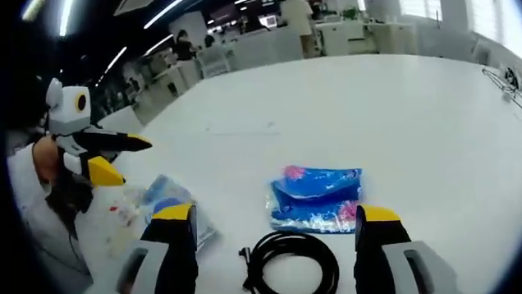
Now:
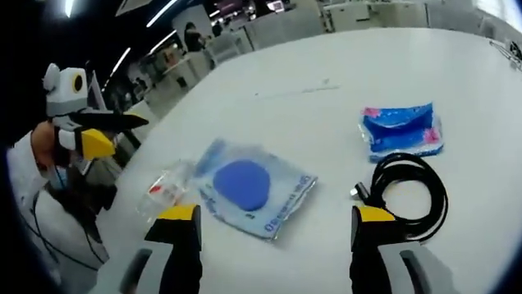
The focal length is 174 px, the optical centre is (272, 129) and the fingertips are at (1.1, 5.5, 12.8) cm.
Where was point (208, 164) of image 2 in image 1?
[153, 196]
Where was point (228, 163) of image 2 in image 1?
[165, 198]
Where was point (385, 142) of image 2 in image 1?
[293, 210]
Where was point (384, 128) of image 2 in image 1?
[292, 198]
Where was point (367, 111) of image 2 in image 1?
[289, 170]
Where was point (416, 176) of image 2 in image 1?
[310, 253]
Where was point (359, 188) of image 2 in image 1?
[245, 253]
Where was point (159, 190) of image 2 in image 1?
[116, 211]
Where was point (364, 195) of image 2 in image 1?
[247, 260]
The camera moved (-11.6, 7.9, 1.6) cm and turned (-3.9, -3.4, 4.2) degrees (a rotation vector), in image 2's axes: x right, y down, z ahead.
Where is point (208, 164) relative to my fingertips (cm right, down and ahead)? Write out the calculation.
Match in image 1: (153, 196)
Lens distortion: too large to triangulate
Depth by eye ≈ 30.6 cm
Right of the camera ≈ -11.9 cm
Down from the camera ≈ 6.6 cm
From the fingertips = (right, down, depth) - fingertips = (-11.9, 6.6, 30.6) - (1.1, 5.5, 12.8) = (-13.0, 1.1, 17.8) cm
Between the fingers? no
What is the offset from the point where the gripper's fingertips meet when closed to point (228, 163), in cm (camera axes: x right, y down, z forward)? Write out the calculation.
Match in image 1: (165, 198)
Lens distortion: too large to triangulate
Depth by eye ≈ 29.8 cm
Right of the camera ≈ -7.7 cm
Down from the camera ≈ 5.9 cm
From the fingertips = (right, down, depth) - fingertips = (-7.7, 5.9, 29.8) - (1.1, 5.5, 12.8) = (-8.8, 0.4, 17.0) cm
Between the fingers? no
